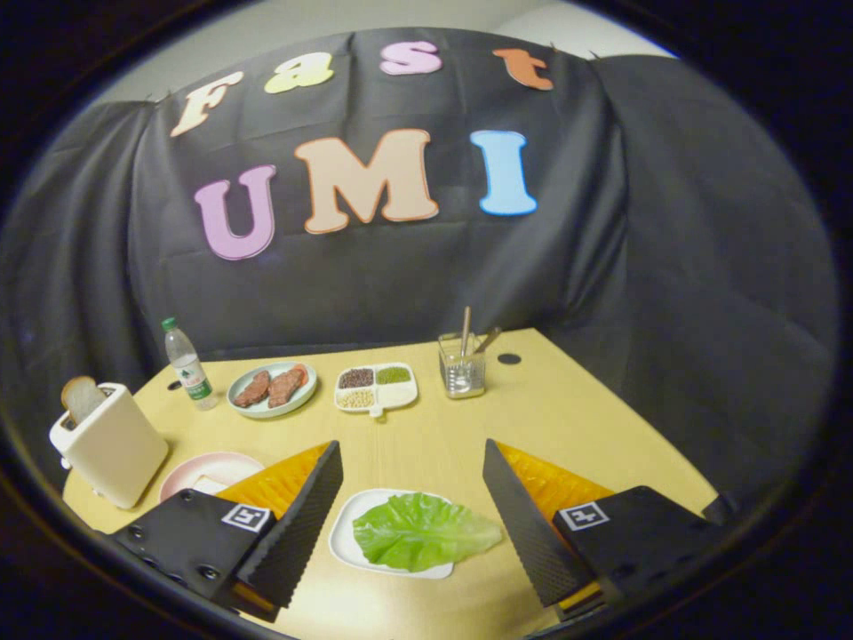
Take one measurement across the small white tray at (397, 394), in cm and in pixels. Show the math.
Actual size ≈ 16.4 cm
Opposite edges: (333, 394), (417, 387)
Size in pixels = √((417 − 333)² + (394 − 387)²) = 84 px
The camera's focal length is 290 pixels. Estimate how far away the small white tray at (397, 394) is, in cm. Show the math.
Distance = focal length × actual size / size in pixels = 290 × 16.4 / 84 = 56.6 cm
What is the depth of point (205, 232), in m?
0.69
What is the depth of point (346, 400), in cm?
51.1
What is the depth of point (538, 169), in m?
0.69
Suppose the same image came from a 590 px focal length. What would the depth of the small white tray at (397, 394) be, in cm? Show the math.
Distance = focal length × actual size / size in pixels = 590 × 16.4 / 84 = 115.2 cm
